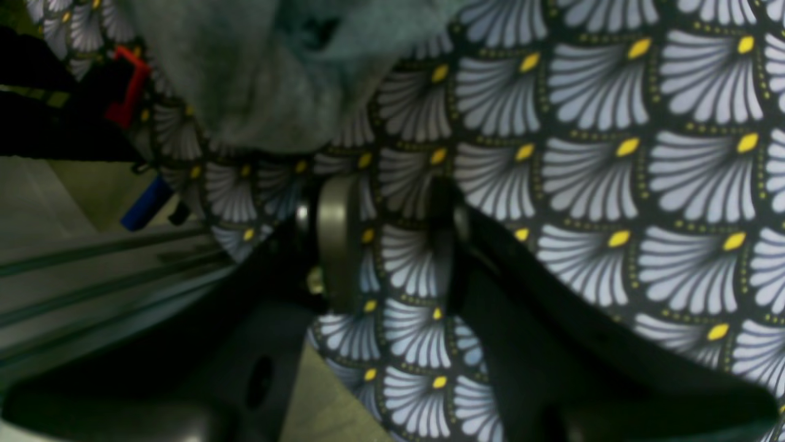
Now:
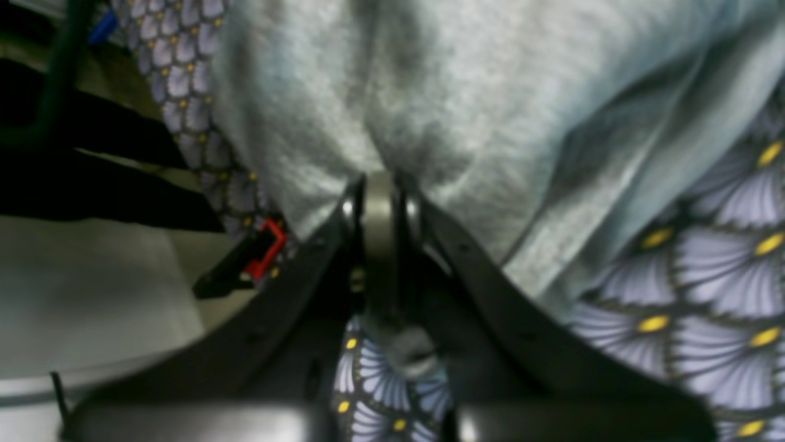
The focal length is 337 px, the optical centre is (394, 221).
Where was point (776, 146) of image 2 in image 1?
out of view
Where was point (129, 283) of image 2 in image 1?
[31, 234]
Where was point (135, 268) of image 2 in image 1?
[34, 218]
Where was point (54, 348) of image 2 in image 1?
out of view
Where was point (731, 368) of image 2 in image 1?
[616, 82]
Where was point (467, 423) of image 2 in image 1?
on the gripper
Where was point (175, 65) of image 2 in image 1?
out of view
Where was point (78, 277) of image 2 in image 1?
out of view
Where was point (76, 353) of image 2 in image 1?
out of view
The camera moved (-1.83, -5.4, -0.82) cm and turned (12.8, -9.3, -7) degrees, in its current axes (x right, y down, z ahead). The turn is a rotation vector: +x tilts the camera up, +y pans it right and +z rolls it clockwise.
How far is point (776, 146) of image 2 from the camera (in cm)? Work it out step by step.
In image 1: out of view, so can't triangulate
Depth by eye ~ 10.1 cm
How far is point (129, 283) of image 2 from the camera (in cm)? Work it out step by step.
In image 1: (31, 234)
Lens distortion: small
Corrected for the turn = (31, 234) rotated by (-12.8, 9.3, 7) degrees = (124, 267)
Shift in y = 267 - 283 = -16 px
Pixels from centre = 267 - 221 = 46 px
Depth = (focal length * move down - pixels from centre * move ahead) / shift = (337 * (-5.4) - 46 * (-0.82)) / (-16) = (-1819.8 - (-37.72)) / (-16) = -1782.08 / (-16) = 111.4 cm
